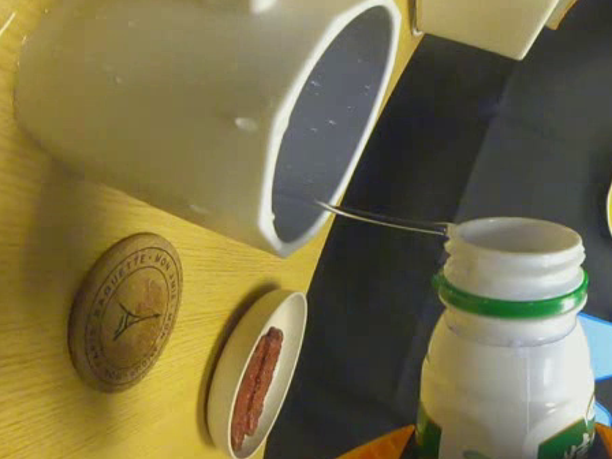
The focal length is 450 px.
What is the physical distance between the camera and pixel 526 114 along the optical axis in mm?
751

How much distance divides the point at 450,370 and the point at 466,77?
815 mm

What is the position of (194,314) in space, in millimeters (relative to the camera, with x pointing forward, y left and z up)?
(342, 92, -71)

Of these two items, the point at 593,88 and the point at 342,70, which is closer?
the point at 342,70

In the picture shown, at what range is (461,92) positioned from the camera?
77.7 cm

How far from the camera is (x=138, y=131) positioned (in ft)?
0.358

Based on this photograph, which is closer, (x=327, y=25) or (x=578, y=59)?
(x=327, y=25)

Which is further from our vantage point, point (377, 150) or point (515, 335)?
point (377, 150)

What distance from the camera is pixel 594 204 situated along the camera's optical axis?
712 millimetres

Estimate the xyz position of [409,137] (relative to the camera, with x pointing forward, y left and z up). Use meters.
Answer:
(0.786, -0.178, 0.192)

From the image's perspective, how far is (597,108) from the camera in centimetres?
72.6

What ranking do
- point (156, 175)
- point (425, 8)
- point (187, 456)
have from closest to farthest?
point (156, 175) → point (187, 456) → point (425, 8)

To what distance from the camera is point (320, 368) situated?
2.595 feet

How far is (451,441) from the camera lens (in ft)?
0.333

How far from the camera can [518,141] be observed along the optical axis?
29.49 inches

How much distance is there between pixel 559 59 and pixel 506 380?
0.909m

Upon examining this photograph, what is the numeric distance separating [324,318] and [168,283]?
0.544 meters

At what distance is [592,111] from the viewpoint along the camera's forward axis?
72.8 cm

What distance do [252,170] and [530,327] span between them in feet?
0.244

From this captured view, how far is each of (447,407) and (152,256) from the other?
7.86 inches

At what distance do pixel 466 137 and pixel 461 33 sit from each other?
0.884 ft

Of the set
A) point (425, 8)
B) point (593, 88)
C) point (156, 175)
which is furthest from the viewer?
point (593, 88)

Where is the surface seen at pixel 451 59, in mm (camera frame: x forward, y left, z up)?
(786, -251, 384)
